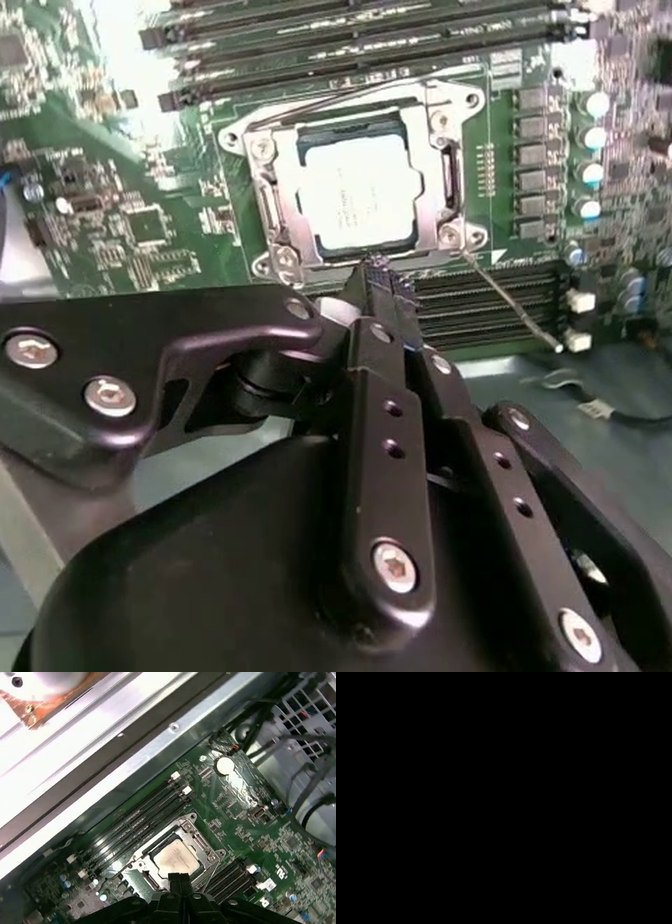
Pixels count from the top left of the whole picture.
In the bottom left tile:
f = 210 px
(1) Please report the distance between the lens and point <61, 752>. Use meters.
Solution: About 0.268 m.
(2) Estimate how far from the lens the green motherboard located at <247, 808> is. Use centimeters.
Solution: About 24.8 cm.
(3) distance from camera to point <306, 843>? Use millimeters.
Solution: About 249 mm.
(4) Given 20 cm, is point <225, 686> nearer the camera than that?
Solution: Yep.
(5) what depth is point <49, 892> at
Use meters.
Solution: About 0.244 m.
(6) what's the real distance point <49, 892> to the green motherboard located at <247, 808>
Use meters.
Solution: About 0.254 m.
